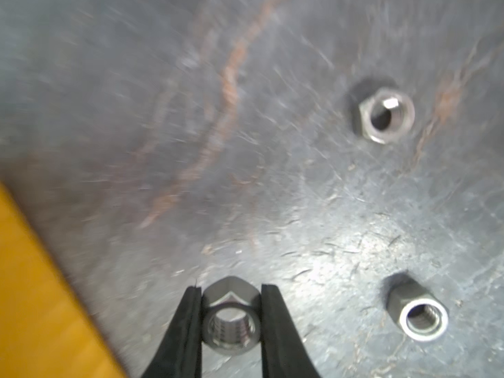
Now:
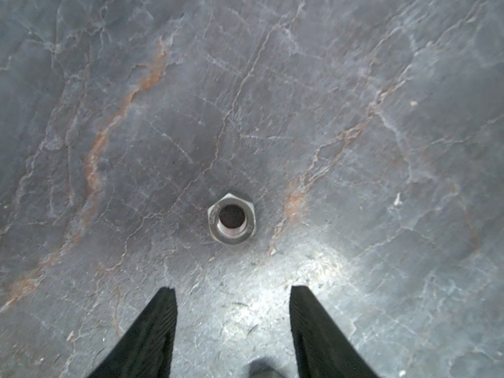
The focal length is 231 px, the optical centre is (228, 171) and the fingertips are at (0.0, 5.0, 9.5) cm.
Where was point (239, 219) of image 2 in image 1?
[384, 122]
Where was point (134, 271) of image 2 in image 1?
[270, 183]
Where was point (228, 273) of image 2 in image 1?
[369, 181]
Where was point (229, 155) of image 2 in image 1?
[374, 56]
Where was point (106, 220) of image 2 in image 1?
[243, 133]
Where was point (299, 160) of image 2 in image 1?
[455, 55]
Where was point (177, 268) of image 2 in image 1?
[314, 179]
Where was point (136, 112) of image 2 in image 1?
[275, 20]
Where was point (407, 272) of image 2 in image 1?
out of view
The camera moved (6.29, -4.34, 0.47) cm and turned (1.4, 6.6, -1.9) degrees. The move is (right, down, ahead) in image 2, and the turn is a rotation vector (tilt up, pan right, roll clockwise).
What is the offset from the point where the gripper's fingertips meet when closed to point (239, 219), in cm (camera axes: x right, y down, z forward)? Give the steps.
Same point in image 1: (384, 122)
Lens distortion: small
With the camera's turn undone = (384, 122) rotated by (-1.4, -6.6, 1.9) degrees = (349, 135)
Disparity in x = 349 - 239 = 110 px
Pixels from centre = 349 - 228 = 121 px
Depth = (focal length × move right - pixels from centre × move ahead) / disparity = (231 × 6.29 - 121 × 0.47) / 110 = (1452.99 - 56.87) / 110 = 1396.12 / 110 = 12.7 cm
Right of the camera ≈ 0.6 cm
Down from the camera ≈ 2.4 cm
Offset = (right, down, depth) - fingertips = (0.6, 2.4, 12.7) - (0.0, 5.0, 9.5) = (0.6, -2.6, 3.2) cm
Between the fingers? no
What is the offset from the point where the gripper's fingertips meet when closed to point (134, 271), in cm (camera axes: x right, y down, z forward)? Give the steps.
Same point in image 1: (270, 183)
Lens distortion: small
With the camera's turn undone = (270, 183) rotated by (-1.4, -6.6, 1.9) degrees = (243, 189)
Disparity in x = 243 - 134 = 109 px
Pixels from centre = 243 - 228 = 15 px
Depth = (focal length × move right - pixels from centre × move ahead) / disparity = (231 × 6.29 - 15 × 0.47) / 109 = (1452.99 - 7.05) / 109 = 1445.94 / 109 = 13.3 cm
Right of the camera ≈ -5.3 cm
Down from the camera ≈ 5.4 cm
Offset = (right, down, depth) - fingertips = (-5.3, 5.4, 13.3) - (0.0, 5.0, 9.5) = (-5.3, 0.4, 3.8) cm
Between the fingers? no
